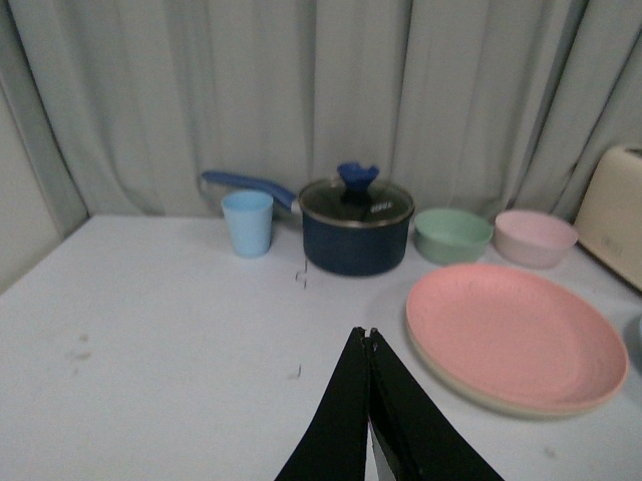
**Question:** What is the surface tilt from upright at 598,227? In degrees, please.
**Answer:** approx. 0 degrees

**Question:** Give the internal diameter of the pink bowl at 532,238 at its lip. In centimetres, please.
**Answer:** approx. 11.2 centimeters

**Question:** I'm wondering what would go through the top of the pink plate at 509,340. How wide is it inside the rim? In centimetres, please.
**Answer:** approx. 21.6 centimeters

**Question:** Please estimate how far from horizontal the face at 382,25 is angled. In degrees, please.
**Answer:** approx. 85 degrees

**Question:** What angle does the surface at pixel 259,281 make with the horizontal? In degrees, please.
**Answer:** approx. 0 degrees

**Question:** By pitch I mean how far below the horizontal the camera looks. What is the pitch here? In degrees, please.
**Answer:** approx. 31 degrees

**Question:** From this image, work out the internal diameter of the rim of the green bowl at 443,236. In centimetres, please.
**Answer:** approx. 11.3 centimeters

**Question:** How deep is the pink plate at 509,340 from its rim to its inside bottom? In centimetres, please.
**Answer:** approx. 3.1 centimeters

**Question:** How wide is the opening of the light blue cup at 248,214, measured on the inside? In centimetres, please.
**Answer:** approx. 6.9 centimeters

